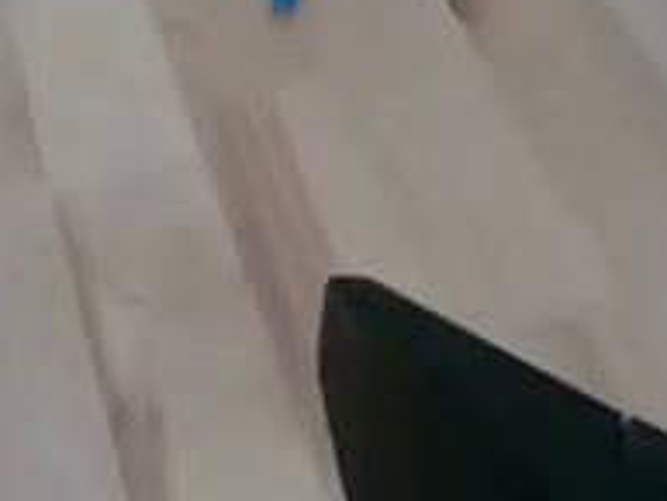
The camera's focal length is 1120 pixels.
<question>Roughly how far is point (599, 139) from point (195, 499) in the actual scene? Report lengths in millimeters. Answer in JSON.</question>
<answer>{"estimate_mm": 160}</answer>
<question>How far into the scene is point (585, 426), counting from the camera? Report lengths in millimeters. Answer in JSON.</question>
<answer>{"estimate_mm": 81}</answer>
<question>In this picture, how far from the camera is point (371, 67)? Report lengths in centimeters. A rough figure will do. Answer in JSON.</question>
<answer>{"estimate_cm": 36}</answer>
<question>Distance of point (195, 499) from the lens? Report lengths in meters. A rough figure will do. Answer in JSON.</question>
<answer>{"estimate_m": 0.28}</answer>
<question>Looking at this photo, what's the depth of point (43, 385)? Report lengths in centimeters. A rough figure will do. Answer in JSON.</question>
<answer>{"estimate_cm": 30}</answer>
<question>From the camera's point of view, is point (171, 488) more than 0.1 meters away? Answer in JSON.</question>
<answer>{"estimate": true}</answer>
